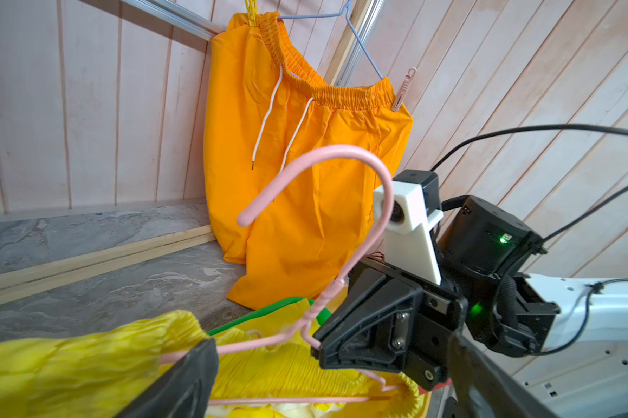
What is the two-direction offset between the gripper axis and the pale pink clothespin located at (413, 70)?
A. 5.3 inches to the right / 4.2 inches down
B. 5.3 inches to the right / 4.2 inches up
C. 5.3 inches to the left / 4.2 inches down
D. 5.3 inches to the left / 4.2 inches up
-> B
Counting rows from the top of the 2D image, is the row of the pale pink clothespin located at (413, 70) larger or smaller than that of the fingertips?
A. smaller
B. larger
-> A
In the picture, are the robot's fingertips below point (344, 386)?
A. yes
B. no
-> B
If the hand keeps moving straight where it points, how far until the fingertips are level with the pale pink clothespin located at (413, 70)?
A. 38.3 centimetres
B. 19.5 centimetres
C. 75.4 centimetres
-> A
